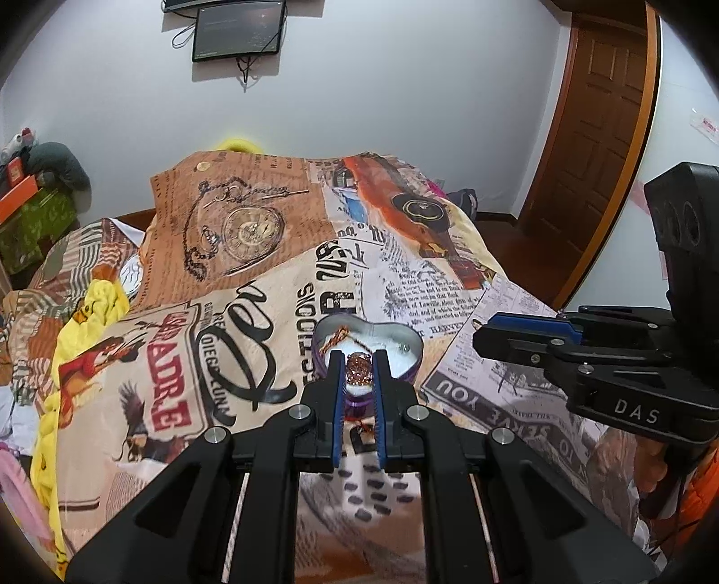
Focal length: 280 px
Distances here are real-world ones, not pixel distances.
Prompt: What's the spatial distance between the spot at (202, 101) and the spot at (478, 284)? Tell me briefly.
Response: Roughly 1.365 metres in a straight line.

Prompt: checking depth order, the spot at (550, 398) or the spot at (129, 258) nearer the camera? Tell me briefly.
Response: Closer: the spot at (550, 398)

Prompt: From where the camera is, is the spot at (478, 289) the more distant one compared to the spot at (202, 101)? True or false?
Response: false

